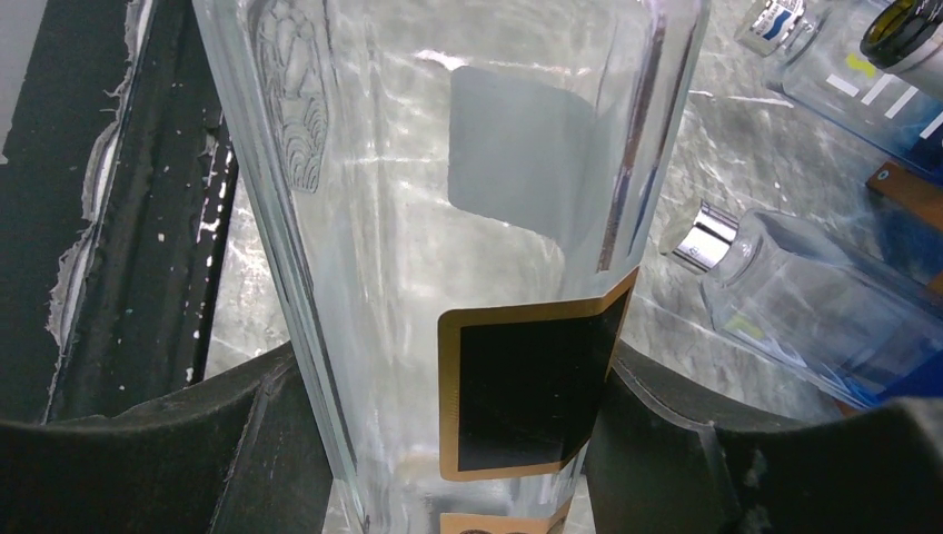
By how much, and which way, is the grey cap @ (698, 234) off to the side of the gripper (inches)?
right: 4.3 inches
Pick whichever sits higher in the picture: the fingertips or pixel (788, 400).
the fingertips
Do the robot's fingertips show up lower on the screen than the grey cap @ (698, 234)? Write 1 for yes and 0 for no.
1
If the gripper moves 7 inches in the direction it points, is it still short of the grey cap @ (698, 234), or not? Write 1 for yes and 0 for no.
0
